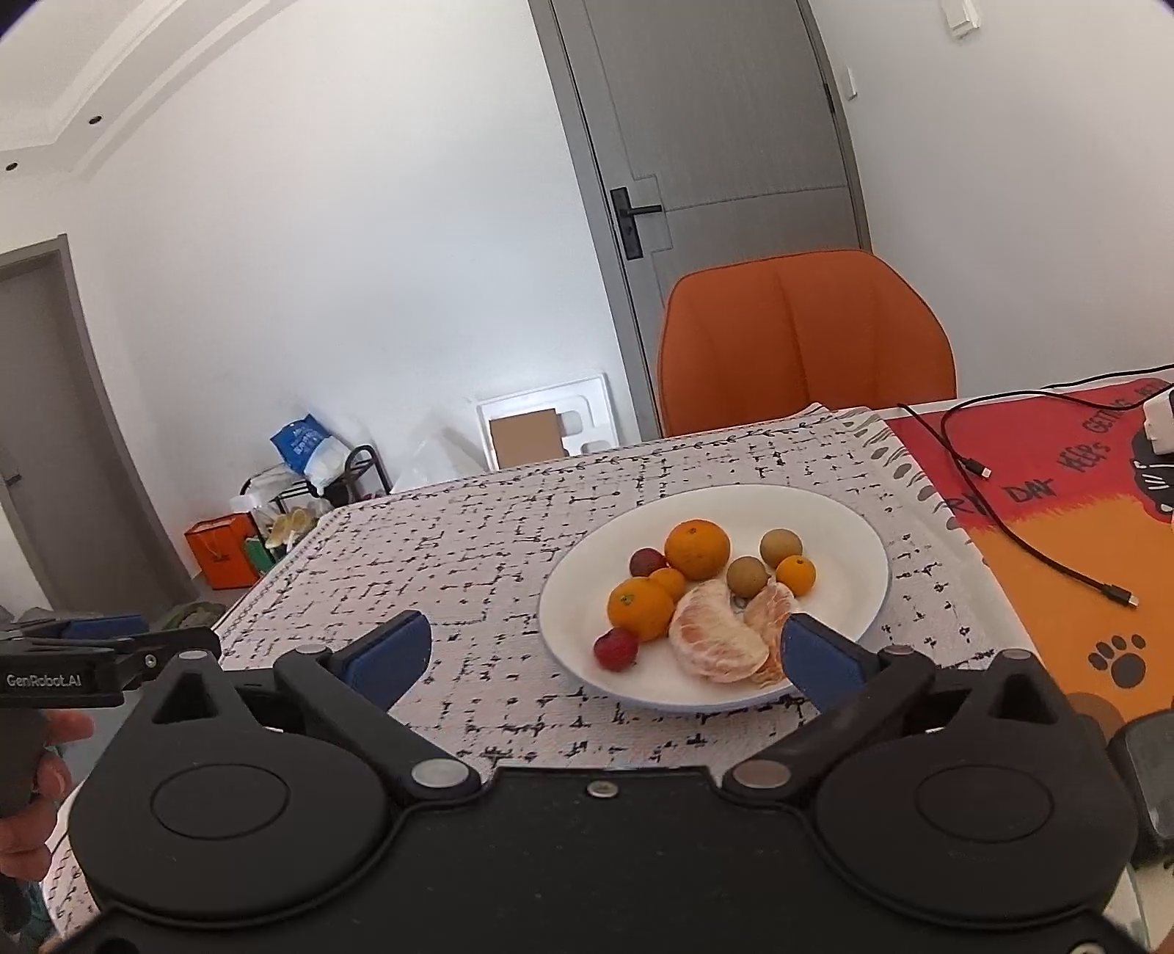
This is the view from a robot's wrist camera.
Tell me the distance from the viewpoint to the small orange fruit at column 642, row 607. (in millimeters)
299
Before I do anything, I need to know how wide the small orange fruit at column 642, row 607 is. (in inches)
1.4
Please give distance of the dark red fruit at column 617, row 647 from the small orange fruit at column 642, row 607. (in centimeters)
2.7
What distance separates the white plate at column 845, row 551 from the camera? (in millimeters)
307
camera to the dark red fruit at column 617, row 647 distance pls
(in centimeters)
28.7
